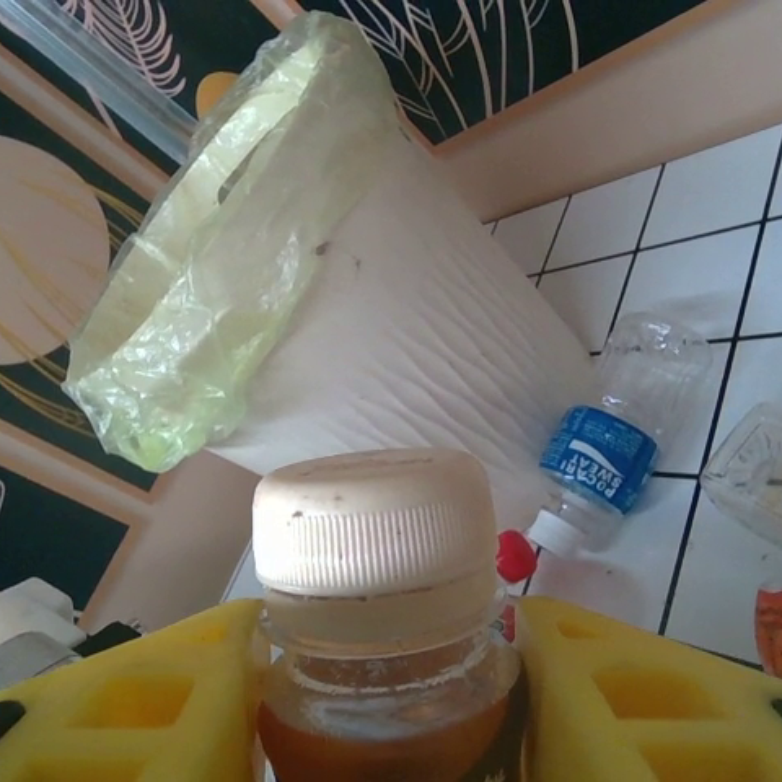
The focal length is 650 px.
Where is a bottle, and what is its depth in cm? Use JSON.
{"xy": [391, 685], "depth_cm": 7.5}
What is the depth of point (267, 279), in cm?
30.2
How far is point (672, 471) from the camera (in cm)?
40.2
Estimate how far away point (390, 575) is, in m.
0.074
